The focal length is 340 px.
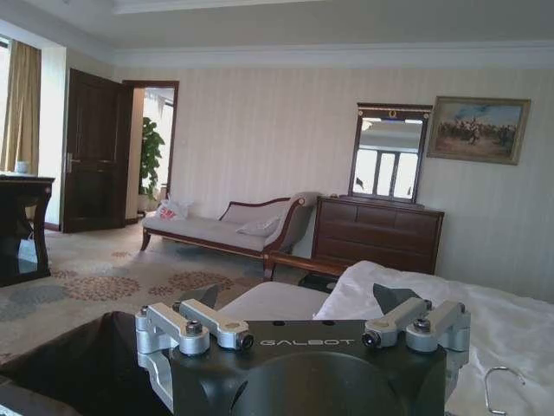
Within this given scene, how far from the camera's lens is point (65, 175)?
13.374 ft

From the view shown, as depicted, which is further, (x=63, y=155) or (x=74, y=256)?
(x=63, y=155)

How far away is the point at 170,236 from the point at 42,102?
234.2 centimetres

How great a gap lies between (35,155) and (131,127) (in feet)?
3.945

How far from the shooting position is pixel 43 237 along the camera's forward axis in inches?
107.48

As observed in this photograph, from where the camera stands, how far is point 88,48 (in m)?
4.194

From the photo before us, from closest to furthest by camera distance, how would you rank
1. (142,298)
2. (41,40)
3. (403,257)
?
(142,298)
(403,257)
(41,40)

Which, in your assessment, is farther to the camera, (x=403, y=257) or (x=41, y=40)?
(x=41, y=40)

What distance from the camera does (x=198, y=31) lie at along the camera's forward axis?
3679mm

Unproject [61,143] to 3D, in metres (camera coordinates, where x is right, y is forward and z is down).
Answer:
(-2.601, 4.048, -0.829)

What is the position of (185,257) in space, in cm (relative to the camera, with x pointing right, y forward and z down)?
(-102.8, 378.1, 50.0)

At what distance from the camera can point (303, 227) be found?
3.698m

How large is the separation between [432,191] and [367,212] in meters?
0.794

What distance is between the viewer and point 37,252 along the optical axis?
8.884 feet

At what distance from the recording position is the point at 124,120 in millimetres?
4635

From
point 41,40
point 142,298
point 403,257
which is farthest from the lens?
point 41,40

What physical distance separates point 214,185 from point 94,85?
194.7 cm

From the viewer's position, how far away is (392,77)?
3.548 metres

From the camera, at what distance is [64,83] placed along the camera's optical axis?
3967 mm

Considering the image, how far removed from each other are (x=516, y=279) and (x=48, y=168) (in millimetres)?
5321

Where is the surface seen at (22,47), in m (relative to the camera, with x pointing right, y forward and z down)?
(-3.079, 4.082, -1.994)

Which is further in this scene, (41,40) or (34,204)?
(41,40)

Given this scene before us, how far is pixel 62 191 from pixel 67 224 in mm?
404
